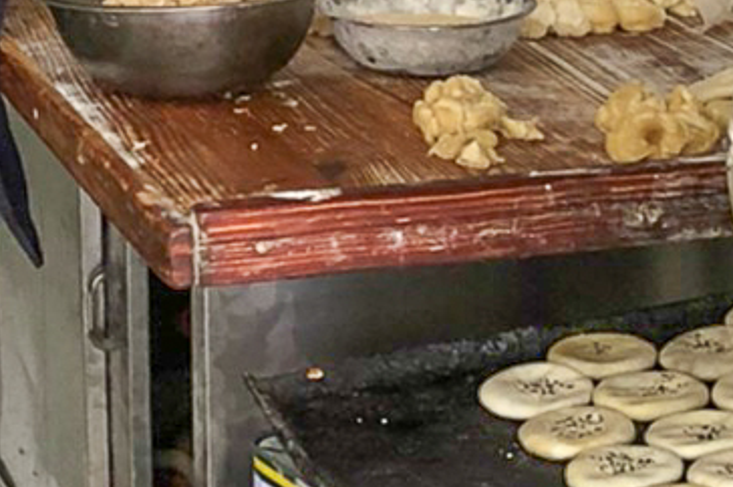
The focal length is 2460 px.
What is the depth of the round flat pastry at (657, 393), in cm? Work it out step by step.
Opposite edges: (595, 405), (705, 384)
True size ≈ 8.4 cm
Apparent size = √((705 - 595)² + (405 - 384)²) = 112 px
Distance = focal length × true size / apparent size = 2460 × 8.4 / 112 = 184.5 cm
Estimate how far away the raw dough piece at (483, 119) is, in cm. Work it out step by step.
Opposite edges: (413, 106), (543, 138)
True size ≈ 10.8 cm
Apparent size = √((543 - 413)² + (138 - 106)²) = 134 px
Distance = focal length × true size / apparent size = 2460 × 10.8 / 134 = 198.3 cm
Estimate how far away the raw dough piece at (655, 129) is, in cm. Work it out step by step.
Opposite edges: (595, 123), (729, 123)
True size ≈ 10.8 cm
Apparent size = 729 - 595 = 134 px
Distance = focal length × true size / apparent size = 2460 × 10.8 / 134 = 198.3 cm
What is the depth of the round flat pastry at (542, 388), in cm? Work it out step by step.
Opposite edges: (479, 405), (584, 375)
True size ≈ 8.2 cm
Apparent size = √((584 - 479)² + (405 - 375)²) = 109 px
Distance = focal length × true size / apparent size = 2460 × 8.2 / 109 = 185.1 cm
